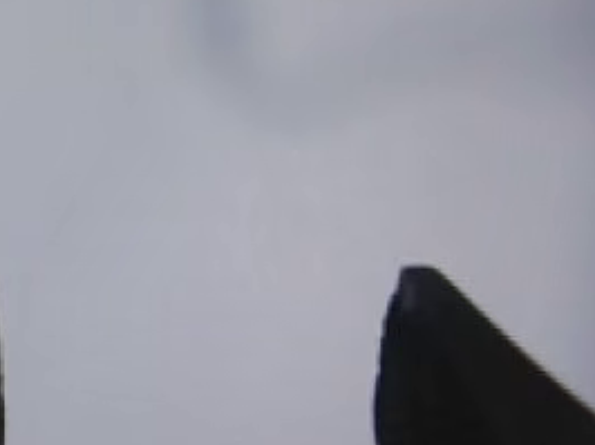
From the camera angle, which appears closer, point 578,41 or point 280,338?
point 578,41

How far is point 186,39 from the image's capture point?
29.9 cm

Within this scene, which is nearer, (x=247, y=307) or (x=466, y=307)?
(x=466, y=307)

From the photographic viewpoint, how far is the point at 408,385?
11.0cm

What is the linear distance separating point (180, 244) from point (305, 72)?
0.204 feet

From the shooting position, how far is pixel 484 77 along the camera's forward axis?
29.4cm

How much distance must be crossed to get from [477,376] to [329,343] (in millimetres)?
225

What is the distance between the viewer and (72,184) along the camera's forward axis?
31.5 centimetres

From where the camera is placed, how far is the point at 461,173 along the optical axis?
0.302 m

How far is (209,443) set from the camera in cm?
33.4

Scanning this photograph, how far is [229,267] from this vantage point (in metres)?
0.317

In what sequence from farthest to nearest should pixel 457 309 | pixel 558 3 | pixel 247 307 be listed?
pixel 247 307
pixel 558 3
pixel 457 309

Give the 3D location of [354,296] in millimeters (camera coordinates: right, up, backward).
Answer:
(16, -20, -316)

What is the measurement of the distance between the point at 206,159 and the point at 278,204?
24 millimetres

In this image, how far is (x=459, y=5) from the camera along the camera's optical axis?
0.290 meters

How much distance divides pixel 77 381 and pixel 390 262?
10.1 cm

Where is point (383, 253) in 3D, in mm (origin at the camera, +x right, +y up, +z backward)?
(24, -8, -311)

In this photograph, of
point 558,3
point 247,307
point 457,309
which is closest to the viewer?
point 457,309

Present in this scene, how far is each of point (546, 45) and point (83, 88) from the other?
0.416 feet

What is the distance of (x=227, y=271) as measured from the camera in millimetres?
318

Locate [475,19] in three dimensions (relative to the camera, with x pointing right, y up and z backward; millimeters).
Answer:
(47, 54, -290)

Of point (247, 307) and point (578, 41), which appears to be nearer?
point (578, 41)

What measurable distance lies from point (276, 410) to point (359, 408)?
2.4 centimetres
